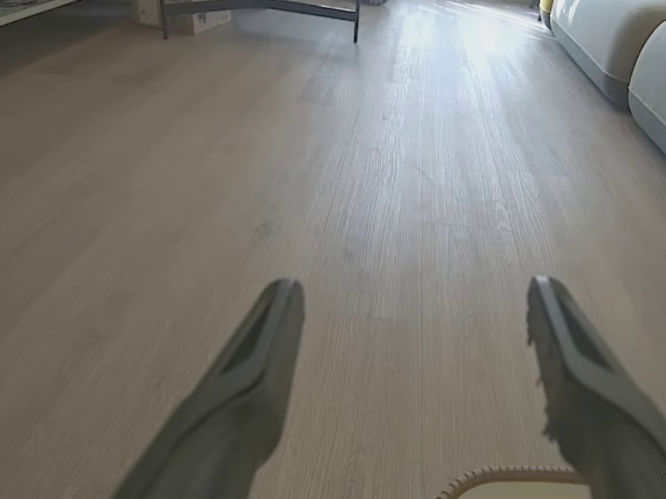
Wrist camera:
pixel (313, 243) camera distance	106.7 cm.
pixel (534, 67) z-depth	227.1 cm.
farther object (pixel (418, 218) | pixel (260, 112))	Pixel (260, 112).
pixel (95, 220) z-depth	112.0 cm.
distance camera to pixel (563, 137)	159.5 cm.
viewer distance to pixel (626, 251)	106.0 cm.
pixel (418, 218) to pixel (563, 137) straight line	72.3 cm.
